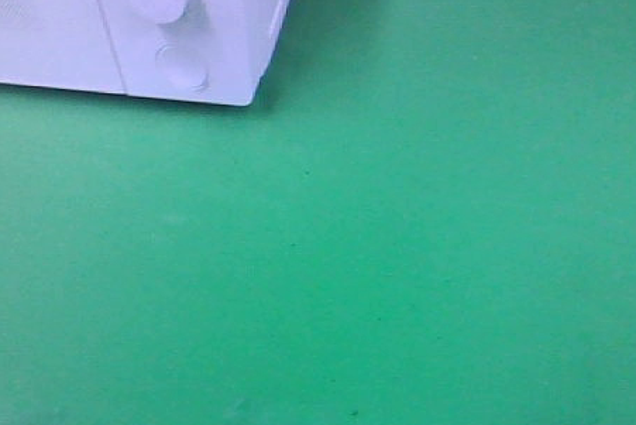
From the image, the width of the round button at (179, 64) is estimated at 33 millimetres.
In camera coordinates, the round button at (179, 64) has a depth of 463 millimetres.
